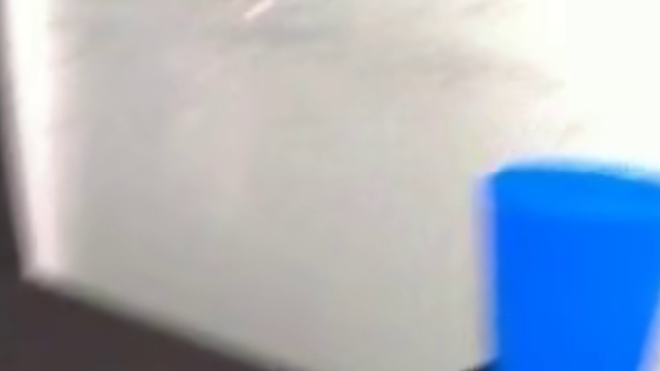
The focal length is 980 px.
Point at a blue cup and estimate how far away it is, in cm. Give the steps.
Position in the image: (586, 237)
Edges: (492, 295), (656, 327)
Size in pixels = sqrt((656 - 492)^2 + (327 - 295)^2) = 167 px
Physical size: about 4.8 cm
Depth = focal length * physical size / size in pixels = 980 * 4.8 / 167 = 28.2 cm
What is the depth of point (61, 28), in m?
1.097
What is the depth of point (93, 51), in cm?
106.6
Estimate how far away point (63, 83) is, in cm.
111.3
